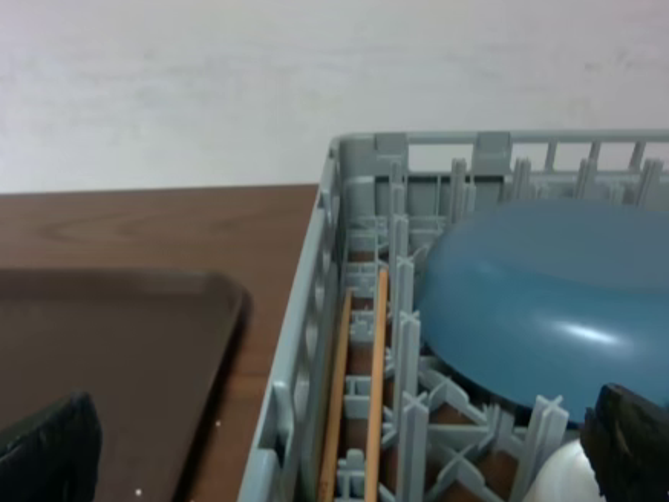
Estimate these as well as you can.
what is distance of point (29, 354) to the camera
around 14.4 inches

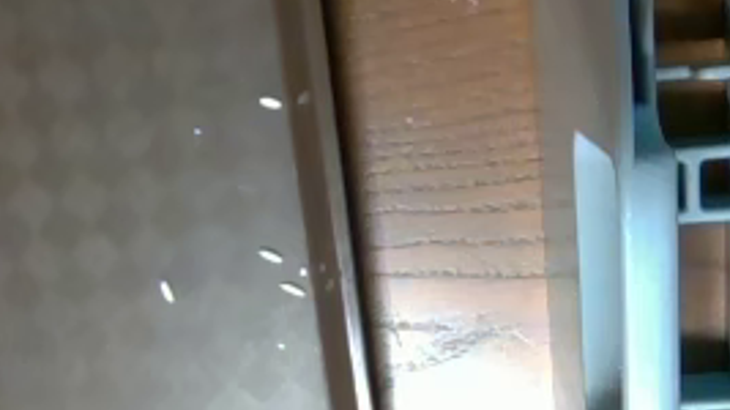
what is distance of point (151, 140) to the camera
around 9.9 inches

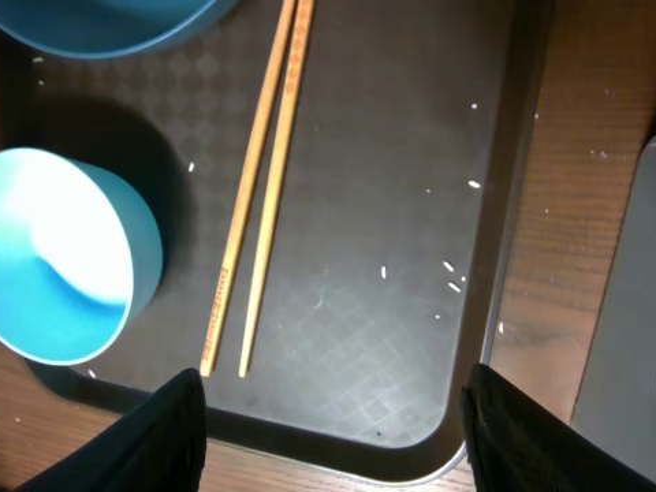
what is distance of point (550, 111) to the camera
around 8.3 inches

